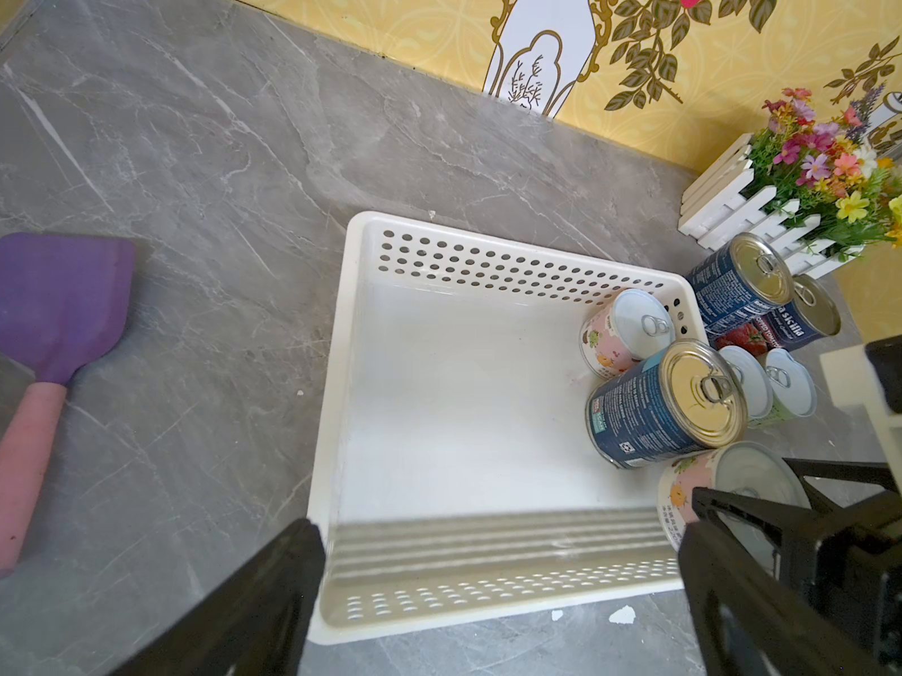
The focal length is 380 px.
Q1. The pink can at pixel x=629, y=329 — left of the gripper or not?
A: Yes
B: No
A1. B: No

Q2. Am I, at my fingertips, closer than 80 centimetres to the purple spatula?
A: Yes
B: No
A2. A: Yes

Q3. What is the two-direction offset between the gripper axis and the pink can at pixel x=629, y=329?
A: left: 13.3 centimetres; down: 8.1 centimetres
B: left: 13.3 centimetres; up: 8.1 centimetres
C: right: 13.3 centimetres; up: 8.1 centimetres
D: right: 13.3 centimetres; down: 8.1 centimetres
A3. D: right: 13.3 centimetres; down: 8.1 centimetres

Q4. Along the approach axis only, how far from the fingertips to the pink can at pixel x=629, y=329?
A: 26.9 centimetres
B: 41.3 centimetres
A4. A: 26.9 centimetres

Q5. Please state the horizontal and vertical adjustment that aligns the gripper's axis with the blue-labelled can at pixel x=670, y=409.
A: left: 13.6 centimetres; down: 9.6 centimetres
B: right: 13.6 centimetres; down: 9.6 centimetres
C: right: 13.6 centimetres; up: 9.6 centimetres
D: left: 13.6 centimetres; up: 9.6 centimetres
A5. B: right: 13.6 centimetres; down: 9.6 centimetres

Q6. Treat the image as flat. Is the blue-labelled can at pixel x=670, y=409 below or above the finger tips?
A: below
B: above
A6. B: above

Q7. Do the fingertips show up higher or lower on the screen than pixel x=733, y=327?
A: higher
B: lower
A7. B: lower

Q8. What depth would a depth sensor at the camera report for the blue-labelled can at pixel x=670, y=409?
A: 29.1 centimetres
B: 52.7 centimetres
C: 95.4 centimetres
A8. A: 29.1 centimetres

